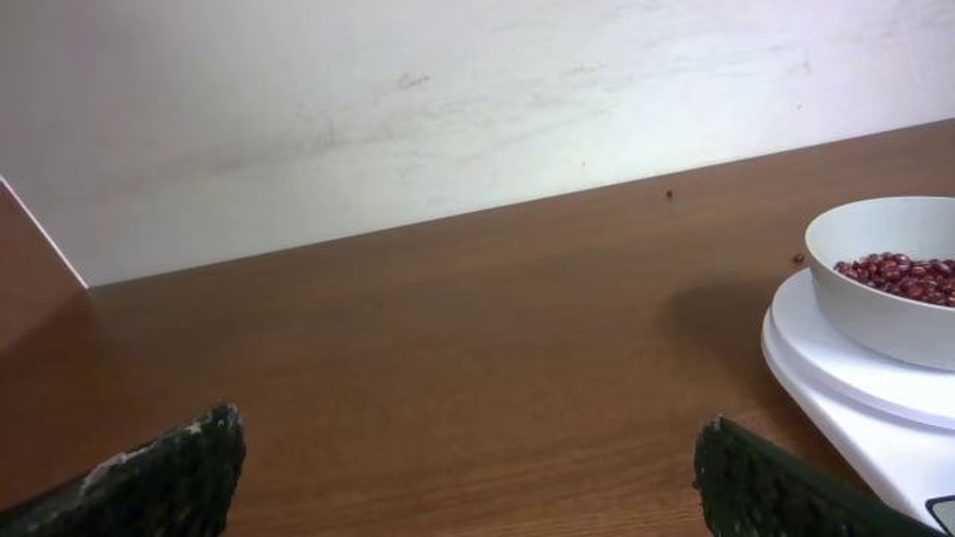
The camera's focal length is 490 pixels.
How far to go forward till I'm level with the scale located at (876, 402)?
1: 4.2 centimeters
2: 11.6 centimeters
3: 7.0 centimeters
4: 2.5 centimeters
2

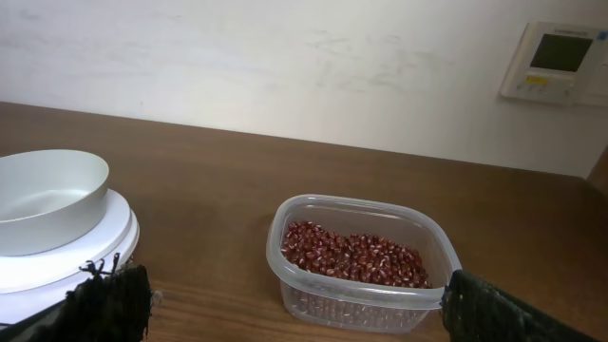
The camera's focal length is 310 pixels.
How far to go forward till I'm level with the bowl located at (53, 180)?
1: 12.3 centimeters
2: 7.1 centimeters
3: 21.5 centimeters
3

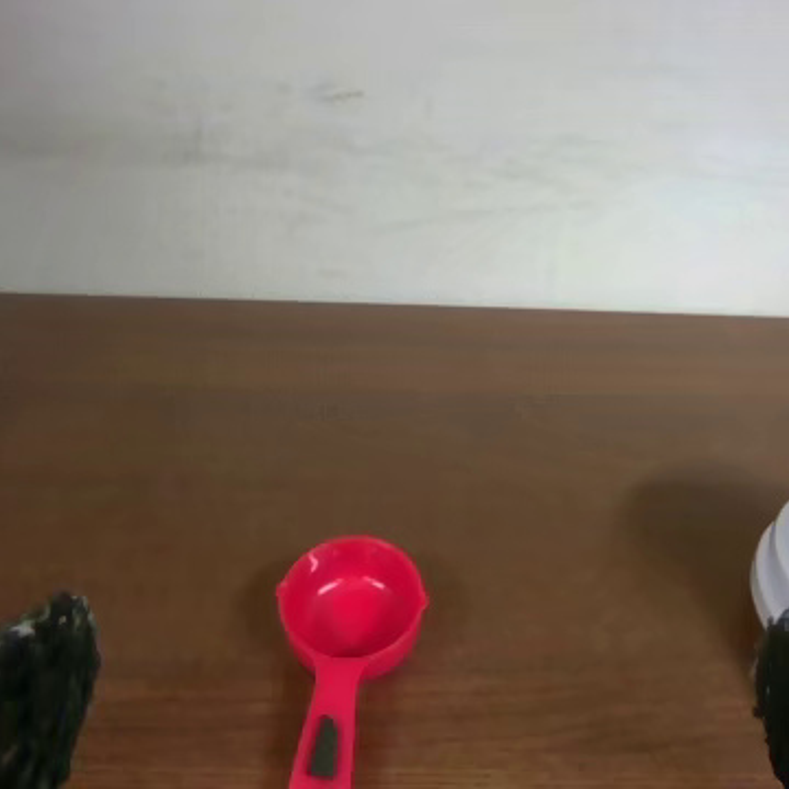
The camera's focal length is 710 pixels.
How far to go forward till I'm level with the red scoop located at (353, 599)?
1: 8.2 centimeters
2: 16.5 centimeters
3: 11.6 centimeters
2

